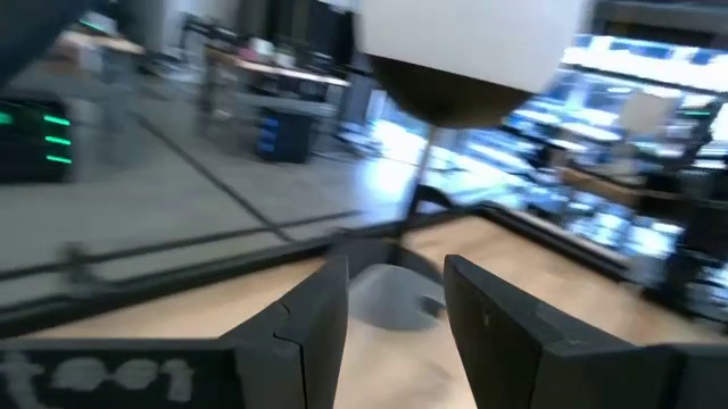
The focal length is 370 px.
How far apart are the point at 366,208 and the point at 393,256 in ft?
8.684

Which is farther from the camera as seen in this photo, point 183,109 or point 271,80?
point 183,109

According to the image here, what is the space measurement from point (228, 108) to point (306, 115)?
0.830m

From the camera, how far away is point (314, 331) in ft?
0.208

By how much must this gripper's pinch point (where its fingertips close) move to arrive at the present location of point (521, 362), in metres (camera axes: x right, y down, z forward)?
(0.017, 0.008, -0.045)

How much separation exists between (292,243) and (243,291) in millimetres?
102

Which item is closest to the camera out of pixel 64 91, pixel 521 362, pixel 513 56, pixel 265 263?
pixel 521 362

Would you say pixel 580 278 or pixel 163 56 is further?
pixel 163 56

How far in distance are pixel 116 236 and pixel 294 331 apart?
2.212 metres

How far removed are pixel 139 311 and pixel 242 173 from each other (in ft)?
9.714

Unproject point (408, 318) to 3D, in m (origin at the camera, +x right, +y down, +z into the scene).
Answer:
(0.043, 0.111, 0.371)

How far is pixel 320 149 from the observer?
173.60 inches

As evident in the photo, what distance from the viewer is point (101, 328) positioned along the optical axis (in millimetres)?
290

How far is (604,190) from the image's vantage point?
1.906 metres

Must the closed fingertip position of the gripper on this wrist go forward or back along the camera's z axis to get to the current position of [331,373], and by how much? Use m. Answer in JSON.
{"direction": "back", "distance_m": 0.031}

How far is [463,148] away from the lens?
13.602ft

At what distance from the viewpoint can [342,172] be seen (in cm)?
383.5

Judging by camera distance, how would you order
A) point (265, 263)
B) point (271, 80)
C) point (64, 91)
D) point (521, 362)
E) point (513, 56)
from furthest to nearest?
point (271, 80) → point (64, 91) → point (265, 263) → point (513, 56) → point (521, 362)

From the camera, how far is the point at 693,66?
10.017ft

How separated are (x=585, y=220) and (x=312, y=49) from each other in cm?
280.3

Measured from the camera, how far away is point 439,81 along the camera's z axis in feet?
0.946

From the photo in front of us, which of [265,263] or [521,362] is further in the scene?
[265,263]

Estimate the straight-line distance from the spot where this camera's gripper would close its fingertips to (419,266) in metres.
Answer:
0.359

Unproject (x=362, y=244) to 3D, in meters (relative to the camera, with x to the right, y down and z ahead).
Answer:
(-0.005, 0.048, 0.479)

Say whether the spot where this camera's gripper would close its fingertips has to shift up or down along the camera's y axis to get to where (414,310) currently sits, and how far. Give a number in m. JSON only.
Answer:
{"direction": "down", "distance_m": 0.082}

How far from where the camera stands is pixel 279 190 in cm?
298.3

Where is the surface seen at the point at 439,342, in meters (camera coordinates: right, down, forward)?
(0.076, 0.139, 0.379)
